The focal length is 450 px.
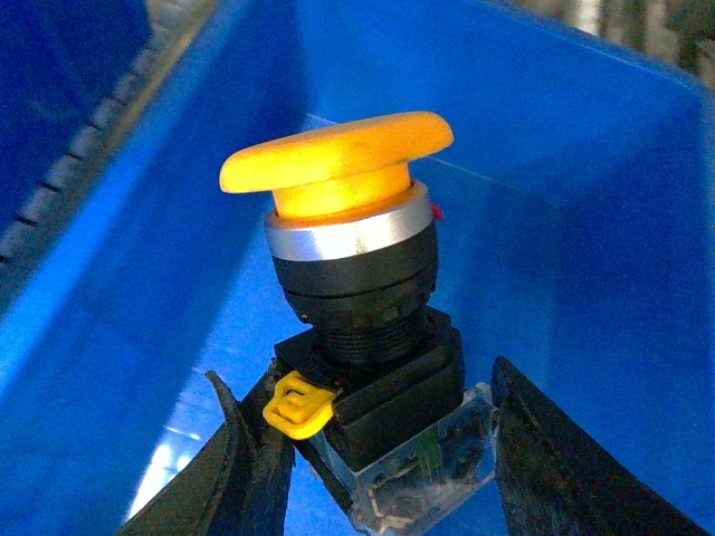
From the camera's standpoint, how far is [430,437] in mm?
86

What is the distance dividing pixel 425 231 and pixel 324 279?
1.9cm

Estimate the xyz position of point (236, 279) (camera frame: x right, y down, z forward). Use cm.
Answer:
(-9.2, 0.5, 33.7)

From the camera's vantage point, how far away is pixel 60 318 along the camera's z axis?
0.17 metres

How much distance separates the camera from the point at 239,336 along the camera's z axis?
31.5 cm

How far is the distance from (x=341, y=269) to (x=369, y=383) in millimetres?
21

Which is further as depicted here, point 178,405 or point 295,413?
point 178,405

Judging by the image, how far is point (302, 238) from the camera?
0.234 feet

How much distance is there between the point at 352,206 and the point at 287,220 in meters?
0.01

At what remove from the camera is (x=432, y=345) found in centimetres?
8.3

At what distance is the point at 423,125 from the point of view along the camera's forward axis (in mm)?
74

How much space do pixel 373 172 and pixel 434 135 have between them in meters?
0.01

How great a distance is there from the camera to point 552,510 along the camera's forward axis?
72 mm

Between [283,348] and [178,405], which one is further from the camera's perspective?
[178,405]

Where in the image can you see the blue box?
(559, 168)

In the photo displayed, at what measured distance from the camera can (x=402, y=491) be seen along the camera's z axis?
8.6cm

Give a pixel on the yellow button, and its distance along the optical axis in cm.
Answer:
(341, 213), 7.1 cm

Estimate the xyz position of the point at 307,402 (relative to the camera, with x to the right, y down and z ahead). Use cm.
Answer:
(-0.9, 2.2, 7.6)
